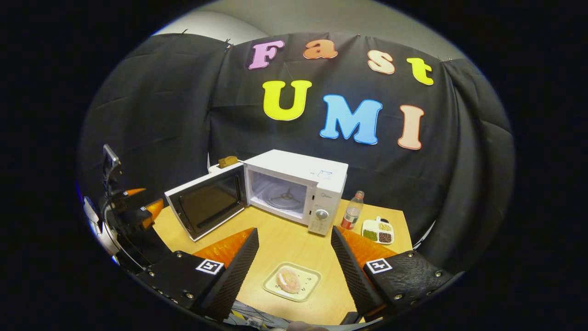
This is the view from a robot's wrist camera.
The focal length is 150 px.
Question: How far off is pixel column 231, row 162 from pixel column 400, row 196? Report lengths in inches. Reply in plain English.
Answer: The distance separating pixel column 400, row 196 and pixel column 231, row 162 is roughly 39.9 inches.

Question: What depth would a depth sensor at the camera report for pixel column 319, row 242? Report lengths in inches. Reply in plain English.
Answer: Pixel column 319, row 242 is at a depth of 18.8 inches.

Question: Estimate depth: pixel column 231, row 162. Report lengths in inches. Reply in plain English.
Answer: Seen from the camera, pixel column 231, row 162 lies at a depth of 26.6 inches.

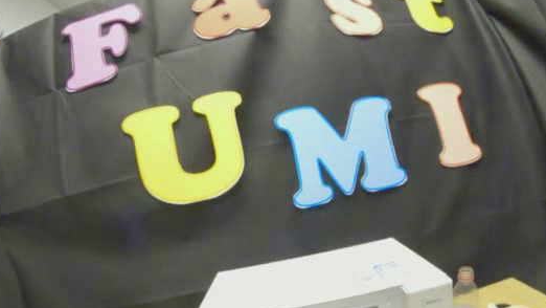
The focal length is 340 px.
Question: How far off is pixel column 296, row 17 from pixel column 1, row 174? Report lengths in inches. Reply in plain English.
Answer: The distance separating pixel column 1, row 174 and pixel column 296, row 17 is roughly 44.8 inches.

Question: What depth would a depth sensor at the camera report for pixel column 313, row 244? Report lengths in inches. Reply in plain English.
Answer: Pixel column 313, row 244 is at a depth of 37.3 inches.

Question: Estimate depth: pixel column 296, row 17. Report lengths in inches. Reply in plain English.
Answer: Seen from the camera, pixel column 296, row 17 lies at a depth of 42.9 inches.

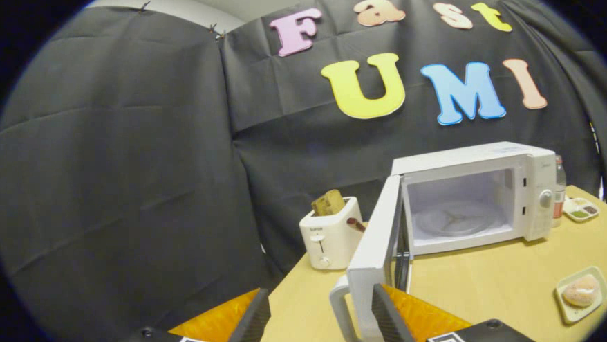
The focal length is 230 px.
Question: How far off is pixel column 166, row 333 from pixel column 408, row 333? Report lengths in inches. Reply in plain English.
Answer: The distance separating pixel column 408, row 333 and pixel column 166, row 333 is roughly 4.4 inches.

Question: What depth would a depth sensor at the camera report for pixel column 422, row 334? Report lengths in inches. Reply in plain English.
Answer: Pixel column 422, row 334 is at a depth of 2.5 inches.

Question: Estimate depth: pixel column 415, row 94. Report lengths in inches. Reply in plain English.
Answer: Seen from the camera, pixel column 415, row 94 lies at a depth of 32.3 inches.

